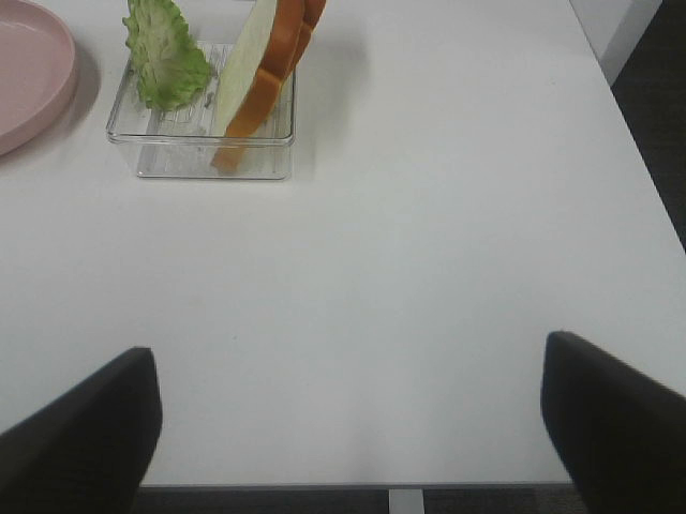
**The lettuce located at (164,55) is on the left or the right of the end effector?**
left

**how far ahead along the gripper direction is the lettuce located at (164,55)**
roughly 380 millimetres

